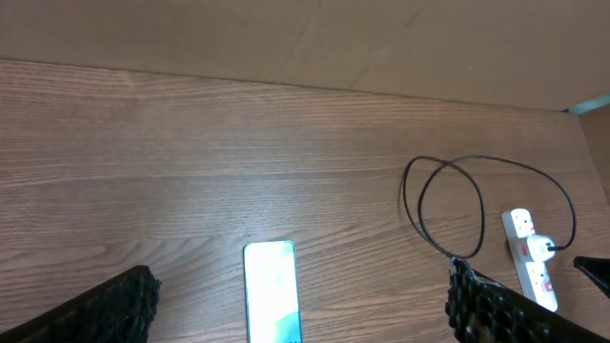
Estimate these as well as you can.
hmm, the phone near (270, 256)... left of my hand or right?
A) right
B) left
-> B) left
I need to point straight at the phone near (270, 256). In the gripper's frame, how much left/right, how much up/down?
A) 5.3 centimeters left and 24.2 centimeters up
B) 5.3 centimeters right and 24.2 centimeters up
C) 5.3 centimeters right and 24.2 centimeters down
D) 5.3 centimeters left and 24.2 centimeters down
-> D) 5.3 centimeters left and 24.2 centimeters down
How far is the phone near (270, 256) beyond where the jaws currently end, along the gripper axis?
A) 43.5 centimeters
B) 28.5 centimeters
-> B) 28.5 centimeters
